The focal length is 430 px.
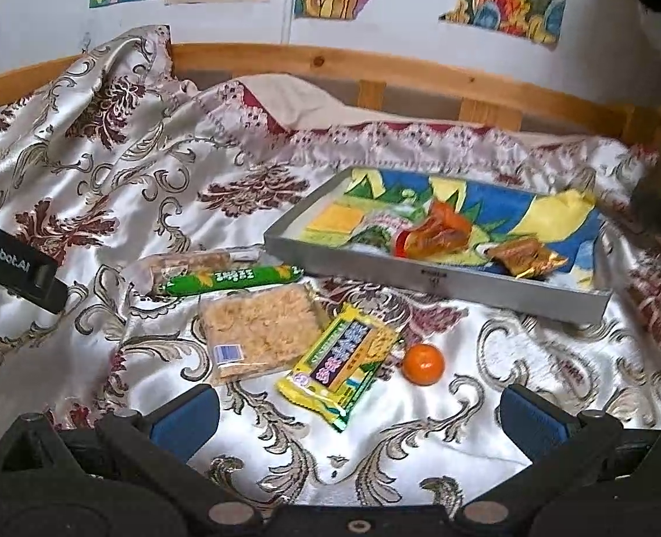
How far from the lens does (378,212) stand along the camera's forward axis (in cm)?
53.4

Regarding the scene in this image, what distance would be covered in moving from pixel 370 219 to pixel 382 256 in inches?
4.19

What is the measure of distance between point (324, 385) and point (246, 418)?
6.2 centimetres

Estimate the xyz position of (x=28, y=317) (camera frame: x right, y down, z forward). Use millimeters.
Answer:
(-281, 42, 331)

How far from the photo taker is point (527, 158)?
0.645 meters

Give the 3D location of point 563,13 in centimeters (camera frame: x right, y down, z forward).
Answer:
(44.1, -50.6, 65.4)

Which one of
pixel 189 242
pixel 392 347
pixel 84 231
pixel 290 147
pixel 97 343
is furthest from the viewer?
pixel 290 147

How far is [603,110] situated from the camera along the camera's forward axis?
67.3cm

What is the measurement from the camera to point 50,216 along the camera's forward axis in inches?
18.06

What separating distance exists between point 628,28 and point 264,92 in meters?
0.736

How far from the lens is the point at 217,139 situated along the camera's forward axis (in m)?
0.699

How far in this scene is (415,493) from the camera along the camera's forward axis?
0.225m

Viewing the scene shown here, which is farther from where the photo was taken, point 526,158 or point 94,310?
point 526,158

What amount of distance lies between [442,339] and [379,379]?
6.8 centimetres

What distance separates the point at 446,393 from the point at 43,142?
54.8 cm

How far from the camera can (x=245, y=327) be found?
357 mm

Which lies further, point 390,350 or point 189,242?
point 189,242

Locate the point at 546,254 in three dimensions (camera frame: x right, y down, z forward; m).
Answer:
(0.220, -0.016, 0.406)

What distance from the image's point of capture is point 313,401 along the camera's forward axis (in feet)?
0.989

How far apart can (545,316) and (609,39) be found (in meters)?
0.673

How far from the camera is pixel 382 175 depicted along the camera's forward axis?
0.643 metres

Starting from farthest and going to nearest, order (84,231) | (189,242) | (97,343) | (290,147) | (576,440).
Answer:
(290,147) → (189,242) → (84,231) → (97,343) → (576,440)

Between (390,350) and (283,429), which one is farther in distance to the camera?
(390,350)
